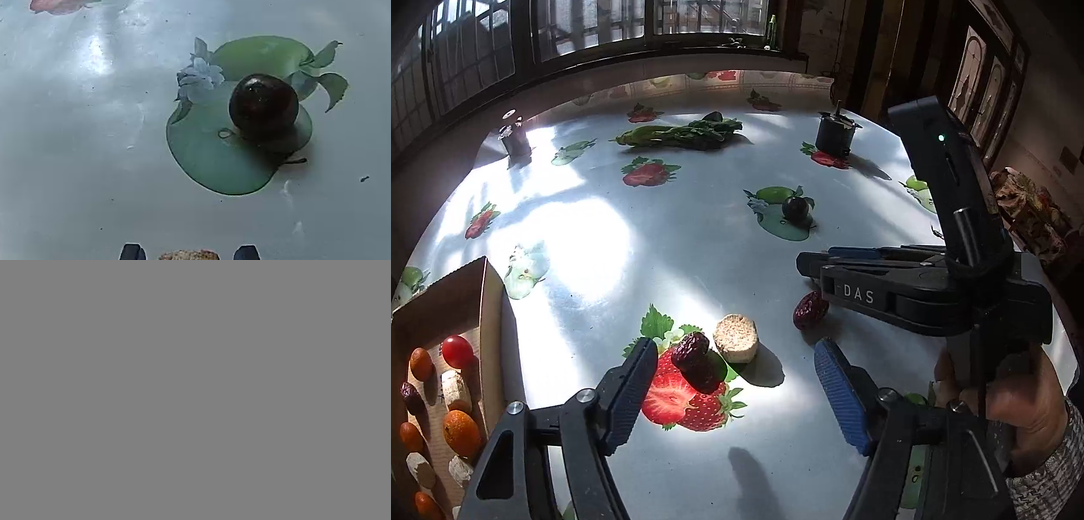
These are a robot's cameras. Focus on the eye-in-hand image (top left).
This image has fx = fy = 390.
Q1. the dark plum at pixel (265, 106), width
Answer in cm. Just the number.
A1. 2.7

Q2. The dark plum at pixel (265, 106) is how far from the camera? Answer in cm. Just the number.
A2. 14.3

